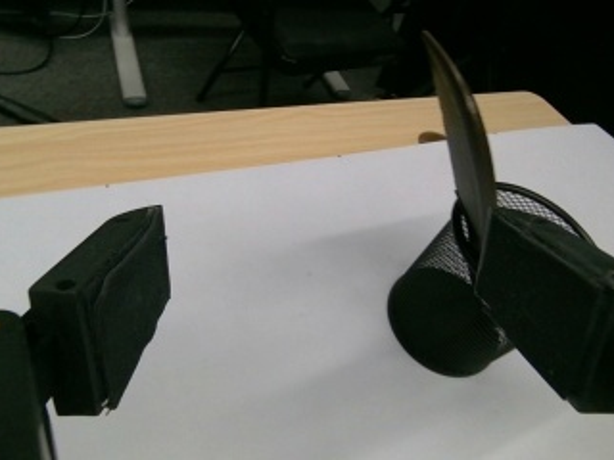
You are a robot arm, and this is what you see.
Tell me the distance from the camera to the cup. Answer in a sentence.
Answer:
The cup is at a depth of 245 millimetres.
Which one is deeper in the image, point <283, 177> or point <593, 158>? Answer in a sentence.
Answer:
In this photo, of point <593, 158> and point <283, 177>, the more distant one is point <593, 158>.
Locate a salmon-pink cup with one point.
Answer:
No salmon-pink cup in view, so I can't say.
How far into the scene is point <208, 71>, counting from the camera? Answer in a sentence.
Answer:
Point <208, 71> lies at roughly 1510 millimetres from the camera.
